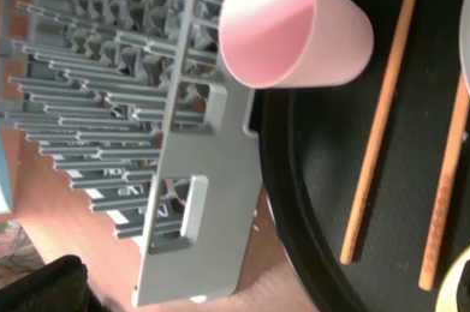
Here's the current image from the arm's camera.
Does a move to the right take the gripper away from the round black tray at 374,305?
No
Is advancing the gripper 67mm too little to take its fingertips up to the round black tray at 374,305?
Yes
